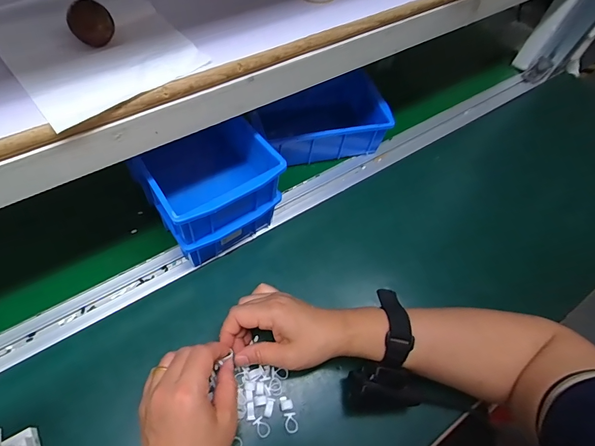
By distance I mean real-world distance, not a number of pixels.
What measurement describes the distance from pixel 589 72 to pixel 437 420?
6.427ft

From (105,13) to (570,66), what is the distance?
0.815 metres

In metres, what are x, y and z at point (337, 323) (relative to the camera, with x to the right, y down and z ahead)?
(0.038, 0.100, 0.355)

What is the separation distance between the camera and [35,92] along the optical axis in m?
0.245

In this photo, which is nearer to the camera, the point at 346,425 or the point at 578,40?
the point at 346,425

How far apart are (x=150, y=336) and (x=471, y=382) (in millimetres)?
337

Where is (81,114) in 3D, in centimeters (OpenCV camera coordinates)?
(-15.3, -7.6, 24.1)

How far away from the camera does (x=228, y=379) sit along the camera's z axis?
324 millimetres

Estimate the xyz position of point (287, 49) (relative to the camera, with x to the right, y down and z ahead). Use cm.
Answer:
(-1.0, -15.4, 31.6)

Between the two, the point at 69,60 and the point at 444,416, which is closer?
the point at 69,60

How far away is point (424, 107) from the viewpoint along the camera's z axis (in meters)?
1.000

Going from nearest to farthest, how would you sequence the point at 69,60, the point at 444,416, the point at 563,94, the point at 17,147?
1. the point at 17,147
2. the point at 69,60
3. the point at 444,416
4. the point at 563,94

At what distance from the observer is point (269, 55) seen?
0.307m

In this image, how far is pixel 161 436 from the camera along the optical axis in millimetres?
269

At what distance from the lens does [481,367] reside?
352 mm

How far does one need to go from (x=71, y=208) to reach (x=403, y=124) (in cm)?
88.9

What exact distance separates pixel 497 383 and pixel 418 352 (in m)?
0.075

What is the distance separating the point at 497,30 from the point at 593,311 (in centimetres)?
92.1

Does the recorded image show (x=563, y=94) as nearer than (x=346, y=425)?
No

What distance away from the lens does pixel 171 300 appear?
40.6 cm

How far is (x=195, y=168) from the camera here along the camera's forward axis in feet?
1.371

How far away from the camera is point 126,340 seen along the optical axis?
1.257ft

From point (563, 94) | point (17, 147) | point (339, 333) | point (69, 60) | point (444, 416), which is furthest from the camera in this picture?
point (563, 94)
